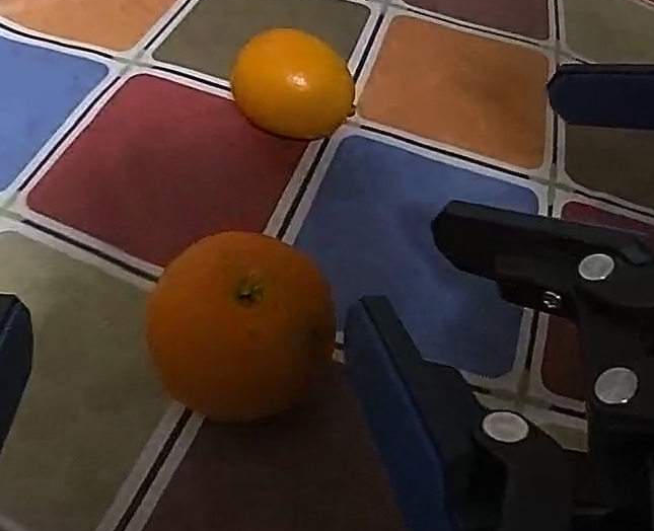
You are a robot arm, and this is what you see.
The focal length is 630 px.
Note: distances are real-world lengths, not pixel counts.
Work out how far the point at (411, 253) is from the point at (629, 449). 3.9 inches
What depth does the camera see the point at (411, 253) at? 6.9 inches
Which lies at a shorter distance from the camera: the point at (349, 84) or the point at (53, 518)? The point at (53, 518)
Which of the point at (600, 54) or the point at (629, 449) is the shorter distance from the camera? The point at (629, 449)
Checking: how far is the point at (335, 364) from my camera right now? 6.0 inches
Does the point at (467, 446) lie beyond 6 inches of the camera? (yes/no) No
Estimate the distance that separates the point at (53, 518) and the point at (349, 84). 5.6 inches
